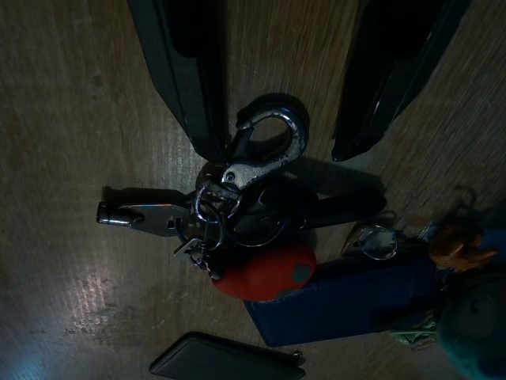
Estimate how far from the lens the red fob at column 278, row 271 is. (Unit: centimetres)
14.2 centimetres
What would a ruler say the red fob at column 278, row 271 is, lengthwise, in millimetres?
44 millimetres
